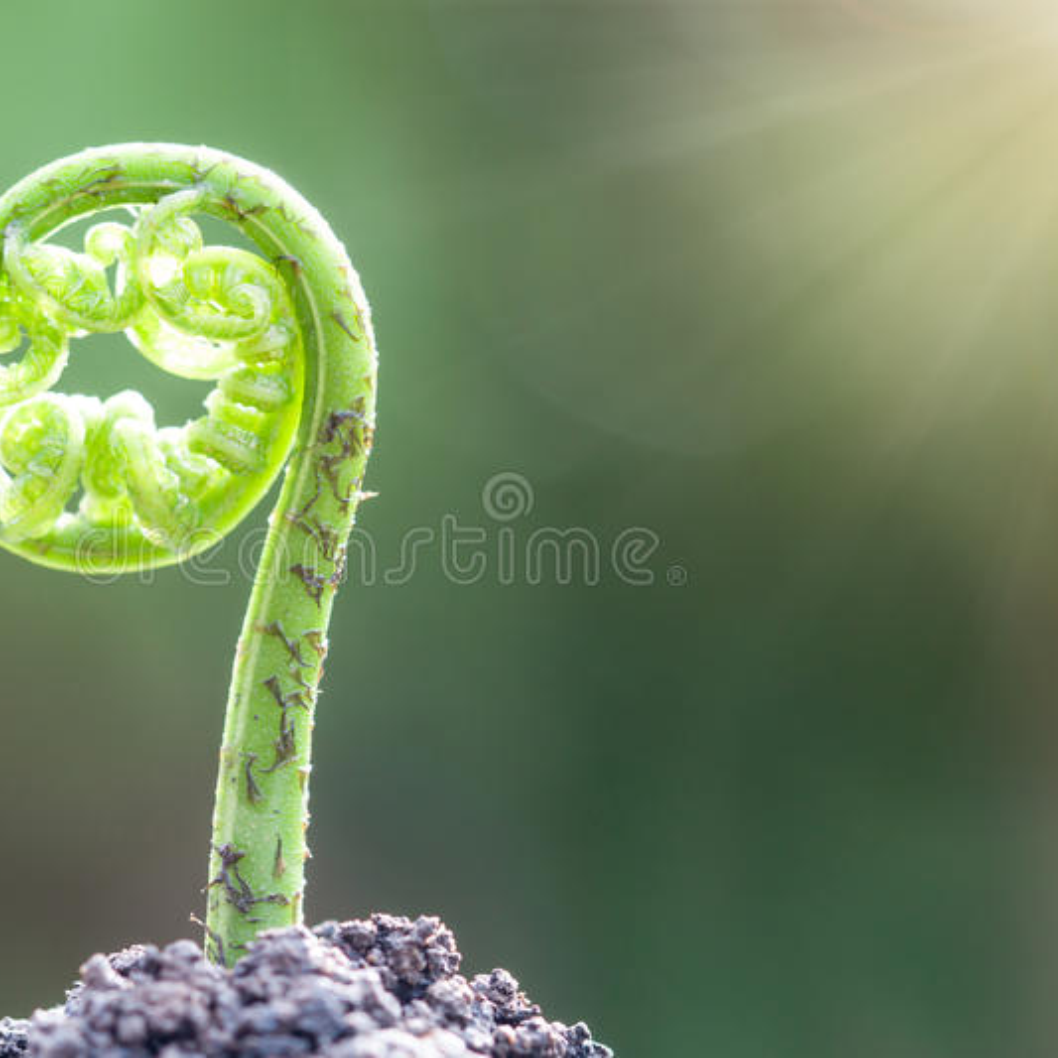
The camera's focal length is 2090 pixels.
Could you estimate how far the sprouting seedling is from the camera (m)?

Its depth is about 0.139 m.

